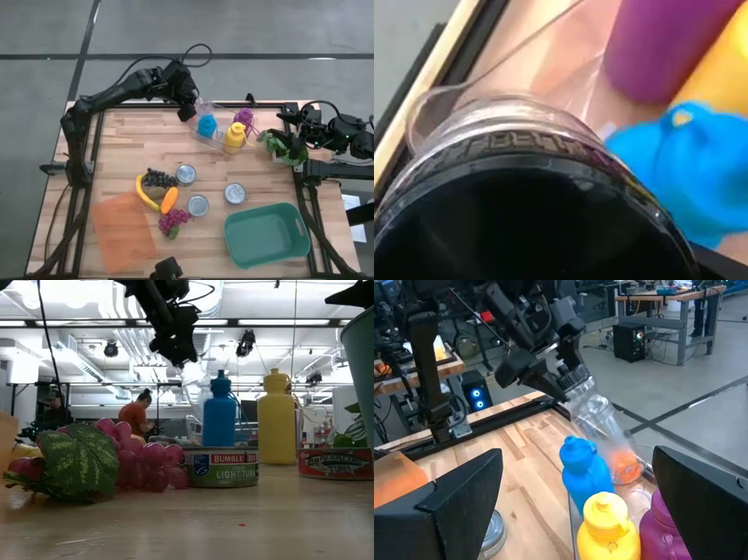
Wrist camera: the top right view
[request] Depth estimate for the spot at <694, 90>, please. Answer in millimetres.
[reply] In camera coordinates, the spot at <694, 90> has a depth of 309 mm.
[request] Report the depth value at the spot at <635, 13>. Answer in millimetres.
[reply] The spot at <635, 13> is at a depth of 305 mm.
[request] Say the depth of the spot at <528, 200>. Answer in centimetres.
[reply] The range from the camera to the spot at <528, 200> is 7.2 cm.
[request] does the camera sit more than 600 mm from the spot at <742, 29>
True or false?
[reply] False.
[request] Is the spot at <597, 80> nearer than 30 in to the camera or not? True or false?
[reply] True.
